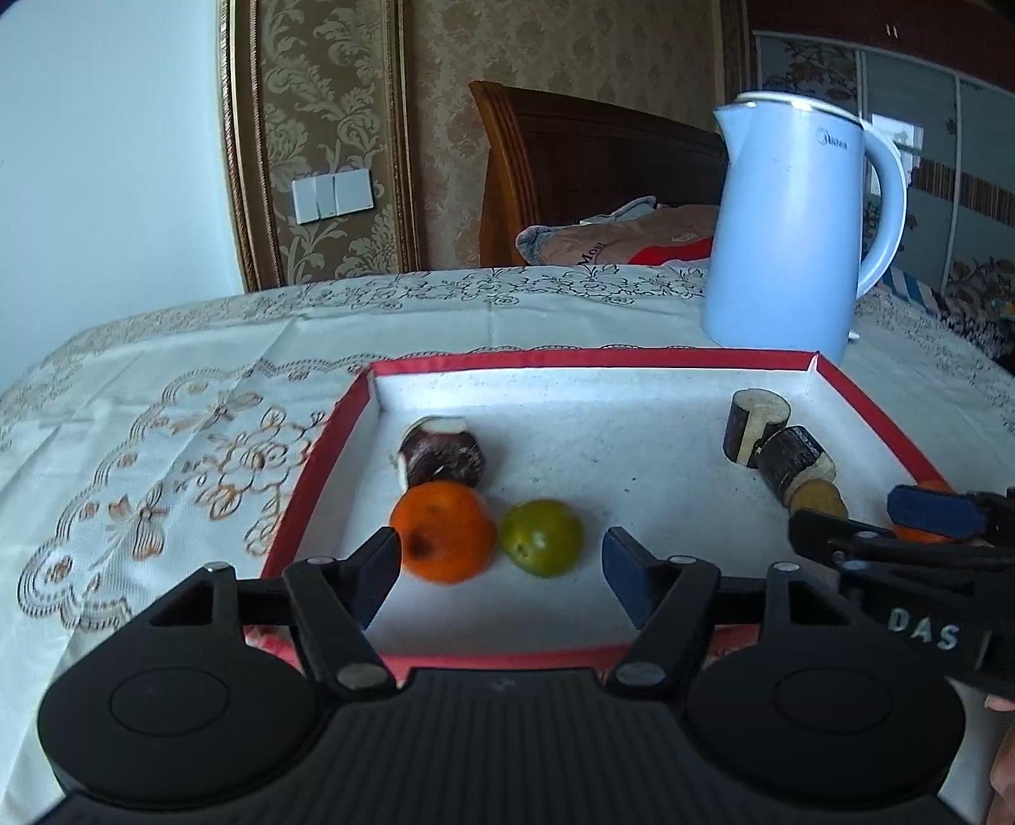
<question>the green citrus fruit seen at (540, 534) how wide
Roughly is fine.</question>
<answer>The green citrus fruit seen at (540, 534): about 0.03m.</answer>
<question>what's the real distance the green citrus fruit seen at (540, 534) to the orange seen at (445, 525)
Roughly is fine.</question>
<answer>~0.04m</answer>
